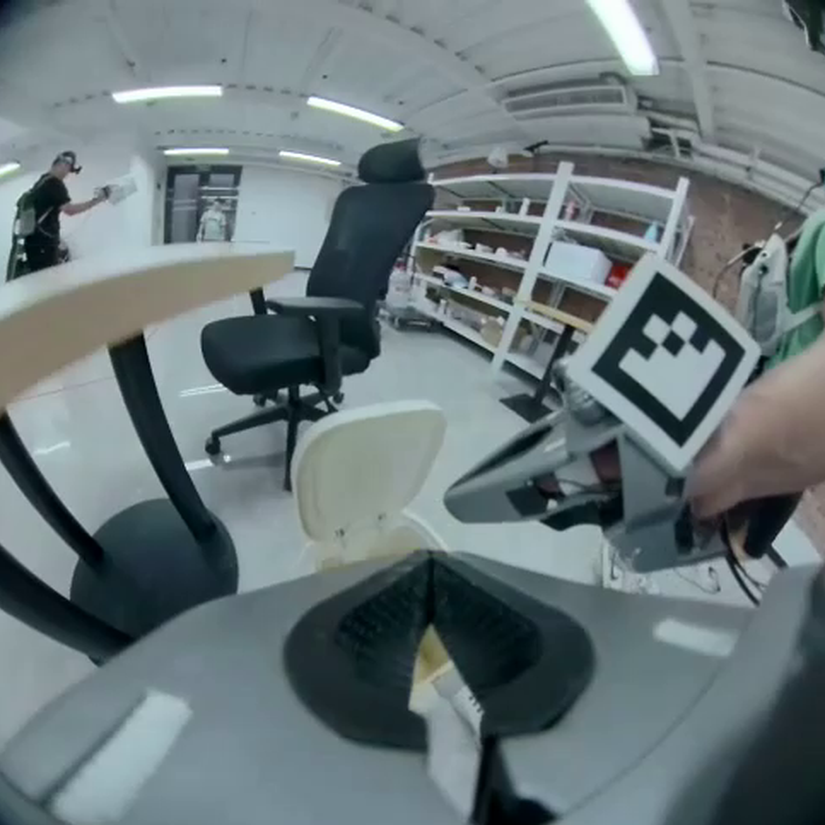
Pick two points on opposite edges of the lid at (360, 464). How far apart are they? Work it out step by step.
True span ~ 17.4 cm
Edge pixels: (295, 490), (443, 433)
Apparent span = sqrt((443 - 295)**2 + (490 - 433)**2) = 159 px
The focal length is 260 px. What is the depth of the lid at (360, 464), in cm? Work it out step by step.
Distance from the camera = focal length * true span / apparent span = 260 * 17.4 / 159 = 28.5 cm
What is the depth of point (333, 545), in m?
0.34
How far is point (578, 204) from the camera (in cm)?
177.9
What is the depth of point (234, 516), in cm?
69.6
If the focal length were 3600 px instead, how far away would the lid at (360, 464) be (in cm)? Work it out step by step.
Distance from the camera = focal length * true span / apparent span = 3600 * 17.4 / 159 = 394.0 cm
